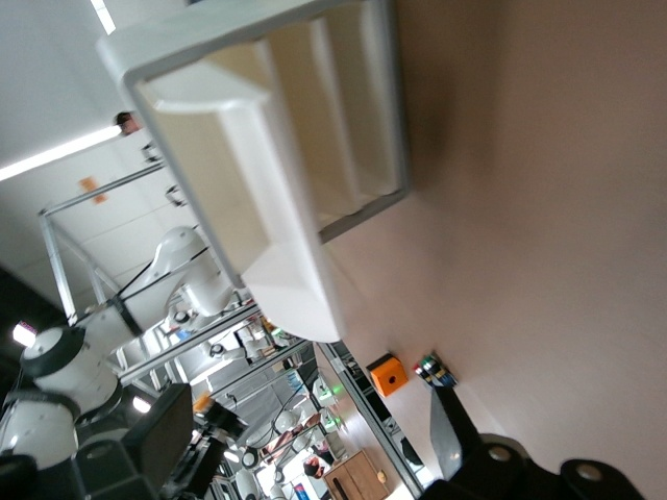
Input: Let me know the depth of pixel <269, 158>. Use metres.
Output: 0.292 metres from the camera.
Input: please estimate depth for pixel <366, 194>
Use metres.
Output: Maybe 0.600 metres.
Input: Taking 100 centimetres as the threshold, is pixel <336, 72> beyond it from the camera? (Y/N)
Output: N
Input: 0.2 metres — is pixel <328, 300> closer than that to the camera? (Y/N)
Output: N
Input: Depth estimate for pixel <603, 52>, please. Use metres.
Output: It's about 0.276 metres away.
